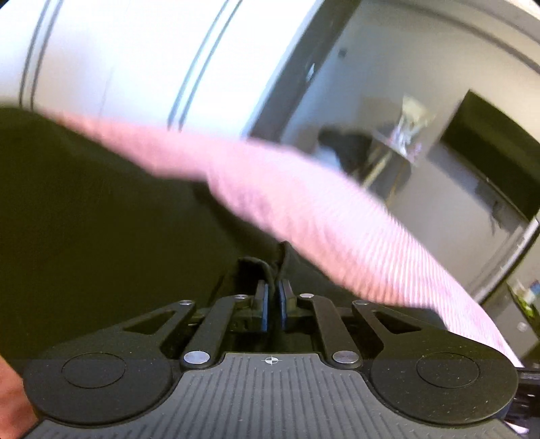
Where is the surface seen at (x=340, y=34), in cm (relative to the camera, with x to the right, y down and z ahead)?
(93.2, -260.0, 255.3)

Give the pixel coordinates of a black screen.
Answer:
(489, 159)

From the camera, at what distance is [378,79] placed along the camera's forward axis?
7.387 feet

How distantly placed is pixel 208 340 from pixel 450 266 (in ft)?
8.019

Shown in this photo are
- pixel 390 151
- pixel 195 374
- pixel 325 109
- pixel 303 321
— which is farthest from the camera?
pixel 325 109

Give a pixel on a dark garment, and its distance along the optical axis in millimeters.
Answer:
(348, 145), 2182 millimeters

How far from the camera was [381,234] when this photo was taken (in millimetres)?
587

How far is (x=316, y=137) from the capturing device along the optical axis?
2.858 m

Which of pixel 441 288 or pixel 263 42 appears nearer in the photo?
pixel 441 288

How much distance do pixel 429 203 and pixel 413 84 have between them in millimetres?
1234

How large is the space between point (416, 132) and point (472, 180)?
0.673 metres

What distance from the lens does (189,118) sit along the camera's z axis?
135.8 centimetres

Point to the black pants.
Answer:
(101,220)

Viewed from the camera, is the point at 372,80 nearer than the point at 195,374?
No

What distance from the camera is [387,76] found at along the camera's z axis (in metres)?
2.162

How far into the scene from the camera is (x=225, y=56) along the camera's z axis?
1194 millimetres

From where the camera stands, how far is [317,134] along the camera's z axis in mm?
2850

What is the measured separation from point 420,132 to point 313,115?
1.373 meters

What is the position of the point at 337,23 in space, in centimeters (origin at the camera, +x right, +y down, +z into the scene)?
(91.1, -282.0, 251.7)

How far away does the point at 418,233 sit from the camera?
2.067 meters
